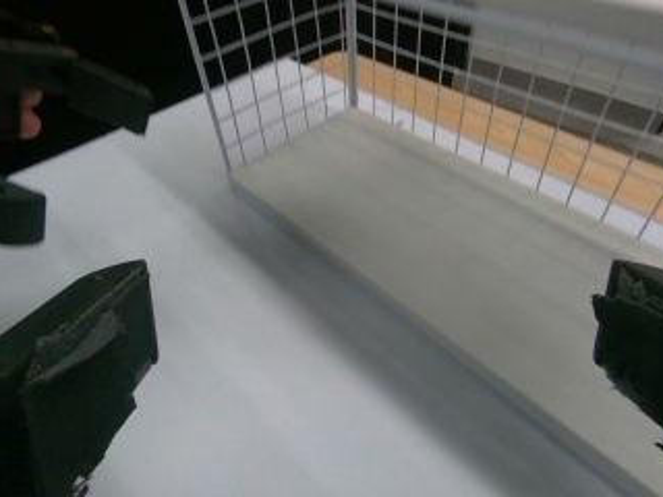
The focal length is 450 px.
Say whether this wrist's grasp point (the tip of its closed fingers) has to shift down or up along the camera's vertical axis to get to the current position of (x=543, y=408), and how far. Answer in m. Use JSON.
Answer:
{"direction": "down", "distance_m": 0.076}

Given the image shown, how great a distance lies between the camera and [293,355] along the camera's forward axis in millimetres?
281

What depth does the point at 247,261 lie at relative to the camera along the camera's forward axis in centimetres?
33.8

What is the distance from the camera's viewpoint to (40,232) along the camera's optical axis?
6.15 inches

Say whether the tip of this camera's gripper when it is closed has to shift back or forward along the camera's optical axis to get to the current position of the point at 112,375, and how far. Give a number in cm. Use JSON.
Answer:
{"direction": "back", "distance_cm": 4.0}

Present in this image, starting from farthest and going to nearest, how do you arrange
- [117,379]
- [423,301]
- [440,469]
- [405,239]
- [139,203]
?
1. [139,203]
2. [405,239]
3. [423,301]
4. [440,469]
5. [117,379]

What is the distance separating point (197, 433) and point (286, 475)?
0.056 m

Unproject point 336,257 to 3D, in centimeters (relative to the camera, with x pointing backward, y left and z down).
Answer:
(-31.8, -0.4, 0.7)

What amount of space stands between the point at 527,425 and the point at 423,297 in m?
0.092

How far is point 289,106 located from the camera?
491 mm

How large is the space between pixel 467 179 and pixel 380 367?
0.581 feet

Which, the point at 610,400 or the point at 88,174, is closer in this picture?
the point at 610,400

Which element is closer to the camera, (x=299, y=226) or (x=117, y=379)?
(x=117, y=379)

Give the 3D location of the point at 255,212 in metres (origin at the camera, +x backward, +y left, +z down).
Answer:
(-0.376, 0.063, -0.030)

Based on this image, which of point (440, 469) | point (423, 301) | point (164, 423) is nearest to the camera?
point (440, 469)

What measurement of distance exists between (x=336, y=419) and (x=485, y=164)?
25.6cm

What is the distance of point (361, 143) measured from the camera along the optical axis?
41.0 centimetres

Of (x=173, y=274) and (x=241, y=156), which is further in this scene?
(x=241, y=156)

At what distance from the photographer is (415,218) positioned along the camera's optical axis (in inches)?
13.26

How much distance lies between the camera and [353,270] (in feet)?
1.016

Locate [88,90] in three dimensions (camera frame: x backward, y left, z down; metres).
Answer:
(-0.219, 0.119, -0.077)

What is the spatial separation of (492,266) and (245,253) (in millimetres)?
178

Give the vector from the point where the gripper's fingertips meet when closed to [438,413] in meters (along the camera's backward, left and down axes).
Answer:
(-0.136, -0.049, 0.085)

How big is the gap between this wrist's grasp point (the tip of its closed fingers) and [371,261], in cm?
20.0

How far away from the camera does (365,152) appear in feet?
1.314

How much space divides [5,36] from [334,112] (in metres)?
0.307

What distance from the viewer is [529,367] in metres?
0.247
